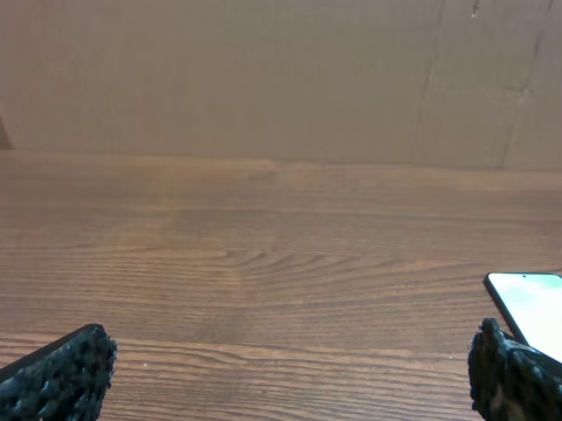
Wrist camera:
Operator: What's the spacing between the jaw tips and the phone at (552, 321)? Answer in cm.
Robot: 31.7 cm.
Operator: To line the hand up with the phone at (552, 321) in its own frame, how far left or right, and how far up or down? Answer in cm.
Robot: Right 21.6 cm and down 15.2 cm.
